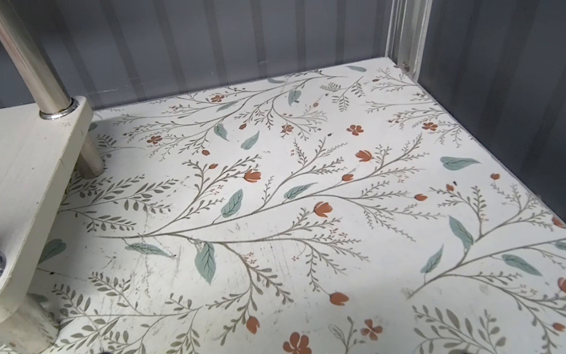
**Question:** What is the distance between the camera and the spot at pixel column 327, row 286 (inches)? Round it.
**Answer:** It's roughly 9 inches from the lens.

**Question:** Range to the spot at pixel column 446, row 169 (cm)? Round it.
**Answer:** It's about 29 centimeters away.

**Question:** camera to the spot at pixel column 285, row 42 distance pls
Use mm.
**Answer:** 455 millimeters, roughly.

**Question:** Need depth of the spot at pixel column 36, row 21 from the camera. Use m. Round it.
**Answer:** The spot at pixel column 36, row 21 sits about 0.38 meters away.

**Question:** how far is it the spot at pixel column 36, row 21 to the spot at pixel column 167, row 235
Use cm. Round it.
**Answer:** It's about 30 centimeters.

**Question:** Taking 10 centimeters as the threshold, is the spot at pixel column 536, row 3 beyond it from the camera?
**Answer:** yep

